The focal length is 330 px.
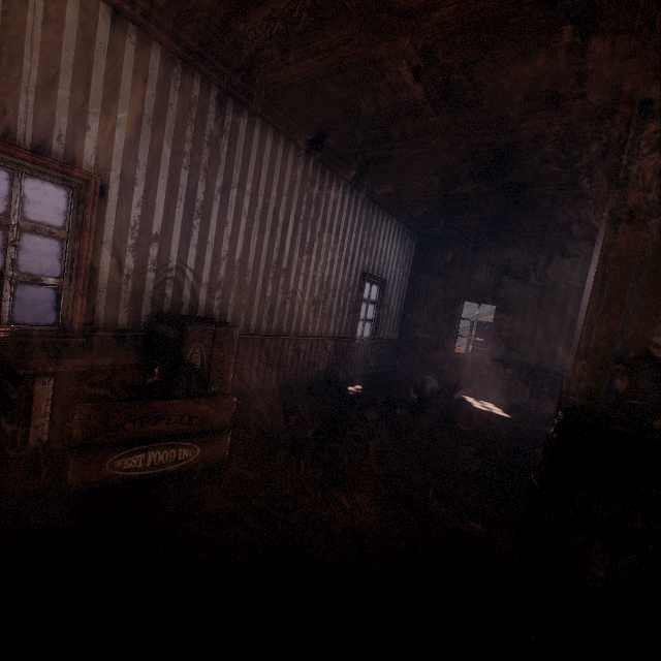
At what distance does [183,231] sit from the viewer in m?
3.82

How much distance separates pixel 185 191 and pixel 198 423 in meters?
2.66

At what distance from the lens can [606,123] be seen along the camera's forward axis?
3.59 m

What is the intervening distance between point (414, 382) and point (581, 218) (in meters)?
4.68

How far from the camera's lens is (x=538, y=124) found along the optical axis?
12.5ft

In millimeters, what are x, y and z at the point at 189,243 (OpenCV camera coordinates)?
(-1667, -1032, 3908)

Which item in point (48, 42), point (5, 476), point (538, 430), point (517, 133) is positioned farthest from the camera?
point (538, 430)

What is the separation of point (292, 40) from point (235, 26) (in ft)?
1.79

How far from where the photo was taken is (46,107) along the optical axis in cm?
272

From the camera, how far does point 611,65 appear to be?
2.85m

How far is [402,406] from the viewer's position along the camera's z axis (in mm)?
5652

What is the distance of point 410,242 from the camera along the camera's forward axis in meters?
8.72

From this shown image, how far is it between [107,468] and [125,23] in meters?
3.85

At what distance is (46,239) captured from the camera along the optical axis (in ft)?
38.5

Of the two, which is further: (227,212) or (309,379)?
(309,379)

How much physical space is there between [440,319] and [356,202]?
12.6 ft

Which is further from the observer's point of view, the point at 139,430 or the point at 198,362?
the point at 198,362

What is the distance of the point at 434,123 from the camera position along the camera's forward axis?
413cm

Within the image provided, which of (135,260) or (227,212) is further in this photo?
(227,212)

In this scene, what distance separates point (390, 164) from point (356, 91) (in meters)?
1.84

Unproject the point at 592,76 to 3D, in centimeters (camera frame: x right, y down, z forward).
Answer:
(238, -231, 301)

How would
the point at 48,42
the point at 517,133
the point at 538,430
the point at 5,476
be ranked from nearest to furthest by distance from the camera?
the point at 5,476, the point at 48,42, the point at 517,133, the point at 538,430

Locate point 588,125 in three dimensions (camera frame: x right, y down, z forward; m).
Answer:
(2.86, -2.28, 3.67)
